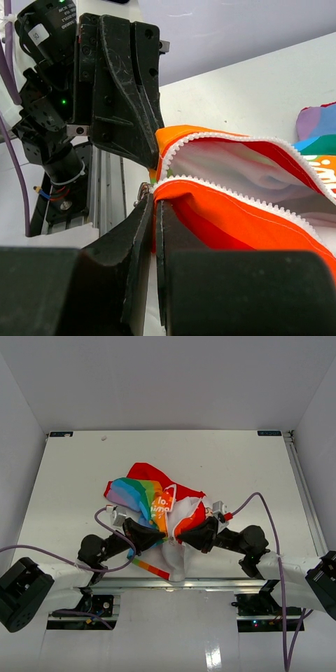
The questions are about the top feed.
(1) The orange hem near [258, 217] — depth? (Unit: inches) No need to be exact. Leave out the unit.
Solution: 6
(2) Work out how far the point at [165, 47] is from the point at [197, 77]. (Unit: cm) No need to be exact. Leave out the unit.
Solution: 50
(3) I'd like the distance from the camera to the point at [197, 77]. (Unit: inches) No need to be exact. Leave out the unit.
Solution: 28
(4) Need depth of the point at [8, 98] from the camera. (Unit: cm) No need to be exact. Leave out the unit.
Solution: 37
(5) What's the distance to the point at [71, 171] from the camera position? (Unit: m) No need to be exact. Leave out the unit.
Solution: 0.47
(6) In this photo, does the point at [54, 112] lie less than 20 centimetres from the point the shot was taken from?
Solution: no
